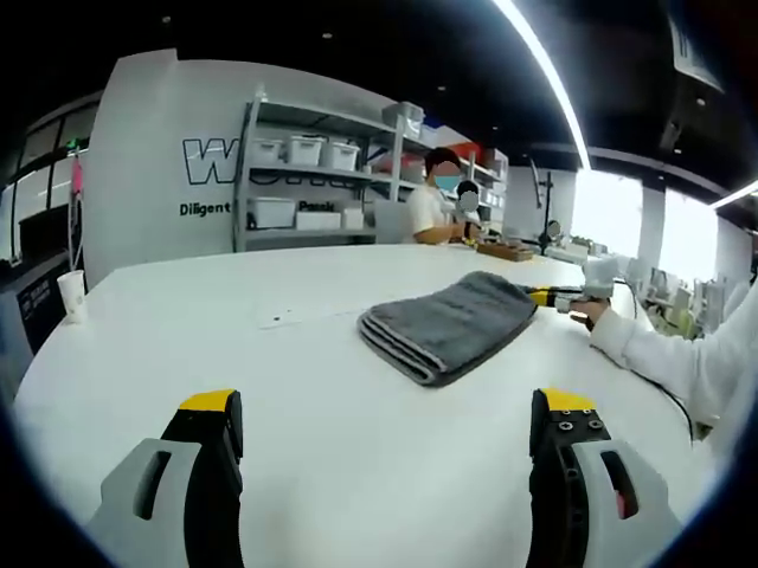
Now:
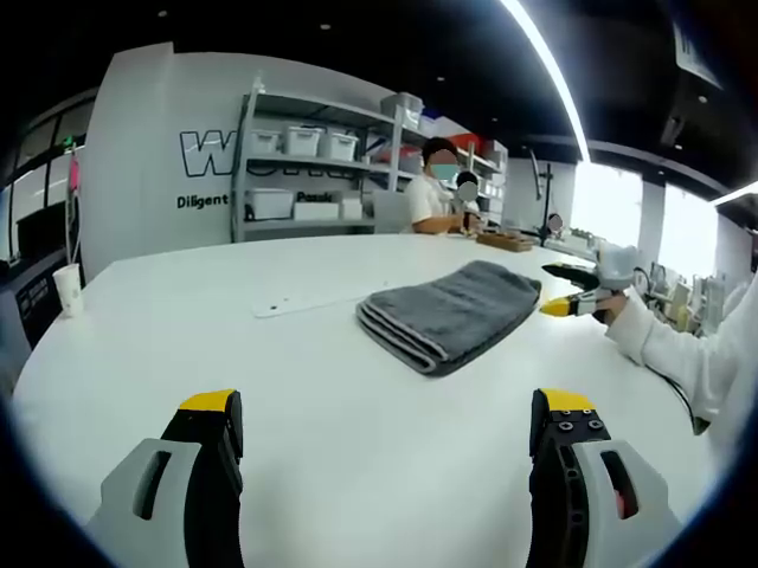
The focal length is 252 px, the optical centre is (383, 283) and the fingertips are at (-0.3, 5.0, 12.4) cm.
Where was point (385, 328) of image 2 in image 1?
[385, 340]
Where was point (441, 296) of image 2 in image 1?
[440, 308]
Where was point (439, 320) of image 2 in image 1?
[438, 332]
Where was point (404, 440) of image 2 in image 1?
[403, 449]
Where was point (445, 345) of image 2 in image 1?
[443, 356]
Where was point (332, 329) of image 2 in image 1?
[332, 341]
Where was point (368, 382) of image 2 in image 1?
[369, 393]
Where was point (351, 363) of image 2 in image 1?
[351, 375]
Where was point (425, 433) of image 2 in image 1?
[424, 442]
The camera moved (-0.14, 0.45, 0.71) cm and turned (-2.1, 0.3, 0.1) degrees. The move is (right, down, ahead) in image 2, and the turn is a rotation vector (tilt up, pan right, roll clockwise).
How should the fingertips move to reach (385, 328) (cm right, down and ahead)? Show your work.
In image 1: (385, 340)
Lens distortion: small
With the camera's turn undone = (385, 340) rotated by (2.1, -0.3, -0.1) degrees = (384, 330)
Shift in y = 330 - 328 = 2 px, too small to triangulate
Depth ≈ 29.8 cm
Right of the camera = (x - centre x) * depth / focal length = (385 - 383) * 29.8 / 252 = 0.2 cm
Down from the camera = (y - centre y) * depth / focal length = (328 - 283) * 29.8 / 252 = 5.3 cm
From the fingertips = (right, down, depth) - fingertips = (0.2, 5.3, 29.8) - (-0.3, 5.0, 12.4) = (0.5, 0.3, 17.4) cm
Is that point where the fingertips would close? no
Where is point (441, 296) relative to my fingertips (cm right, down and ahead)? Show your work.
In image 1: (440, 308)
Lens distortion: small
With the camera's turn undone = (440, 308) rotated by (2.1, -0.3, -0.1) degrees = (438, 299)
Shift in x = 438 - 441 = -3 px, too small to triangulate
Depth ≈ 37.3 cm
Right of the camera = (x - centre x) * depth / focal length = (441 - 383) * 37.3 / 252 = 8.6 cm
Down from the camera = (y - centre y) * depth / focal length = (296 - 283) * 37.3 / 252 = 1.9 cm
From the fingertips = (right, down, depth) - fingertips = (8.6, 1.9, 37.3) - (-0.3, 5.0, 12.4) = (8.9, -3.1, 24.9) cm
Is that point where the fingertips would close? no
